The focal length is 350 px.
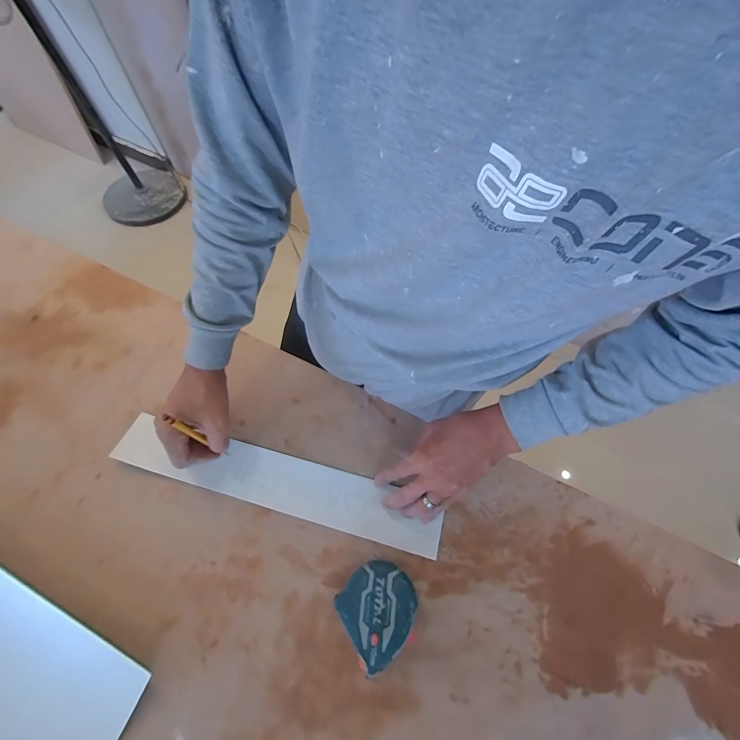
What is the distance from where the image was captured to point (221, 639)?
0.402m

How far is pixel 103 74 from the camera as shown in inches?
65.03

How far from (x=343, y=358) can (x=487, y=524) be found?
0.290m

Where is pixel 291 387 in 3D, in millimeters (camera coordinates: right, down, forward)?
(-123, 27, 551)

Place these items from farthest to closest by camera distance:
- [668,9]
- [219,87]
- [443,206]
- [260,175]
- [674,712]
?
[674,712]
[260,175]
[219,87]
[443,206]
[668,9]

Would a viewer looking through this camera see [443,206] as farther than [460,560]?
No

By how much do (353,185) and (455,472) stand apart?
309 mm

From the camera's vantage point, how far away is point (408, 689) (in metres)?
0.381

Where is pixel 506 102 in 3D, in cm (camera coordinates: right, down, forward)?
(5.9, -11.6, 15.2)

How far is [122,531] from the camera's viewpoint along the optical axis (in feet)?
1.490

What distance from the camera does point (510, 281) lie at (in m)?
0.219

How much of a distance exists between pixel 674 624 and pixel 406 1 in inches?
24.60

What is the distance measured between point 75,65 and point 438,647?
7.940ft

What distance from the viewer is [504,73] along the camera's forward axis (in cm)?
14.3

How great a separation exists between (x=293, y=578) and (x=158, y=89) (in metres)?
2.069

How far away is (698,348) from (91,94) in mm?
2393

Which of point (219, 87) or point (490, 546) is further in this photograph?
point (490, 546)

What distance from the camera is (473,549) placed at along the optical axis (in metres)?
0.449

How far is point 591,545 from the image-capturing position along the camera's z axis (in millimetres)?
449

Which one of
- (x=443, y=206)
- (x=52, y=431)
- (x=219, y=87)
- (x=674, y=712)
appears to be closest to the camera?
(x=443, y=206)

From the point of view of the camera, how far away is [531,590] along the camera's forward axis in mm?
428

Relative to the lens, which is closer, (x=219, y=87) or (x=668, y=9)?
(x=668, y=9)

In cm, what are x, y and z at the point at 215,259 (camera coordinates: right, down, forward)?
(-16.9, -12.0, 38.5)
